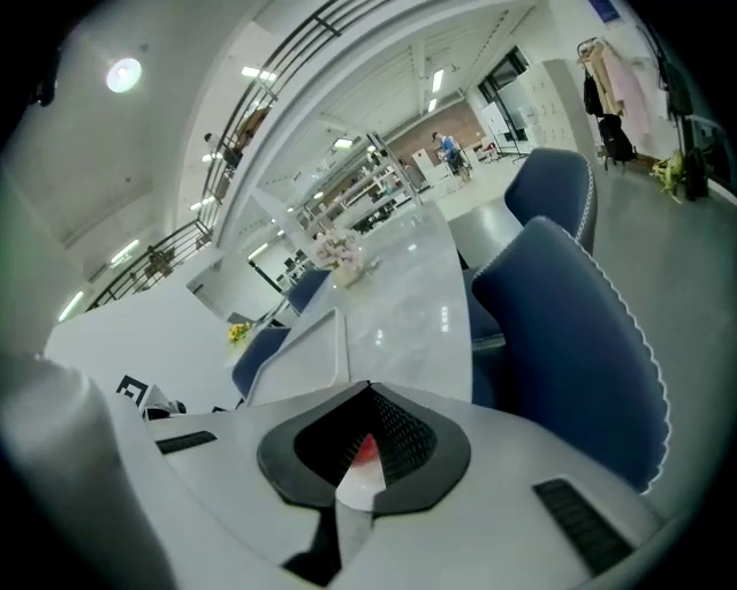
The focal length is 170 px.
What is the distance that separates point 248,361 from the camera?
624mm

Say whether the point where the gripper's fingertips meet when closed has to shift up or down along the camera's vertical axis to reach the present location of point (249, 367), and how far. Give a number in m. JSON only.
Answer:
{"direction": "down", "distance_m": 0.226}

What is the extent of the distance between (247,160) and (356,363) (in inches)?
138.14

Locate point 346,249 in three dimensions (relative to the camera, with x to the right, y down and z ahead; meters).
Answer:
(-0.075, -0.164, 0.554)

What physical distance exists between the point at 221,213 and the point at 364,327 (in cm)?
445.4

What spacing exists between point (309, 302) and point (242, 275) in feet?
19.160

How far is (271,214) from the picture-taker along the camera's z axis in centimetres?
280.5

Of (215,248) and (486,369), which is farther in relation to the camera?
(215,248)

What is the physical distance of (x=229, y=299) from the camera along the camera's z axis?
177.30 inches

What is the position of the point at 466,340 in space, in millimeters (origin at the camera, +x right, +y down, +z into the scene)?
(131, 55, 212)

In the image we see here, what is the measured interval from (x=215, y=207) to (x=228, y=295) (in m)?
2.563

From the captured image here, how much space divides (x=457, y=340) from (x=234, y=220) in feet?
14.929

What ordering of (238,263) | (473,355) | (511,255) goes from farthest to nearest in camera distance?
1. (238,263)
2. (473,355)
3. (511,255)

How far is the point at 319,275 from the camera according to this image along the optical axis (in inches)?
40.90

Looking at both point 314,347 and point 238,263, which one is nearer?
point 314,347

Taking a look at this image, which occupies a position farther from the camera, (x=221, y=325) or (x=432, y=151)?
(x=432, y=151)

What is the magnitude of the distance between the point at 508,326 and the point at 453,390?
19.4cm

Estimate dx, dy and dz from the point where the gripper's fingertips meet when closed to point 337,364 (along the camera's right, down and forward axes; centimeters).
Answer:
(-4.8, 6.2, 18.8)

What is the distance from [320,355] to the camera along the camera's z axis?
38.8 cm

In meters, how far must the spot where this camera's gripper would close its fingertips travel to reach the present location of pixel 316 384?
0.265

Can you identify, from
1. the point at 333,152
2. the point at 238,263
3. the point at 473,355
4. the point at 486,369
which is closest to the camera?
the point at 486,369

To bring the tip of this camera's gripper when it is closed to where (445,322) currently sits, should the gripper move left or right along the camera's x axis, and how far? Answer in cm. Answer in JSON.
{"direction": "right", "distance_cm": 12.6}

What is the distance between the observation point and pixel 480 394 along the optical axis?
36.3 cm

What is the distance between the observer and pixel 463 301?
261 millimetres

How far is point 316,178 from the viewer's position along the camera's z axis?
2275mm

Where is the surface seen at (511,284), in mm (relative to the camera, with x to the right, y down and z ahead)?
(226, -25, 230)

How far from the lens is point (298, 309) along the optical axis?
2.840ft
